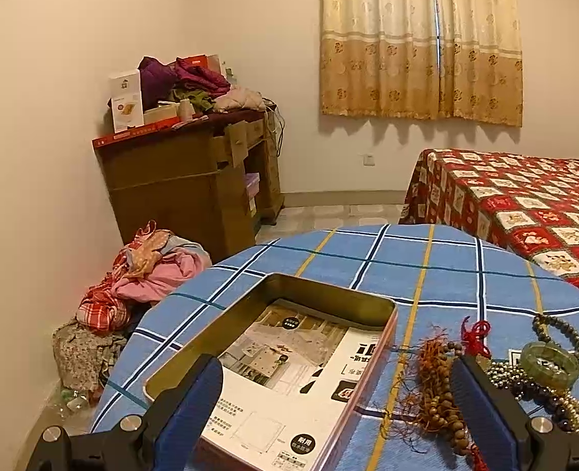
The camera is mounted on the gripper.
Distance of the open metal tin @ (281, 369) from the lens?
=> Around 27.4 cm
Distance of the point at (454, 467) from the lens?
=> Around 15.5 cm
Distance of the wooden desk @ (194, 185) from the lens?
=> Around 122.5 cm
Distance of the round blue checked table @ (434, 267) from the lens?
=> Around 39.1 cm
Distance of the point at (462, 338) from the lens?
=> Around 26.8 cm
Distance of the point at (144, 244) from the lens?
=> Around 114.5 cm
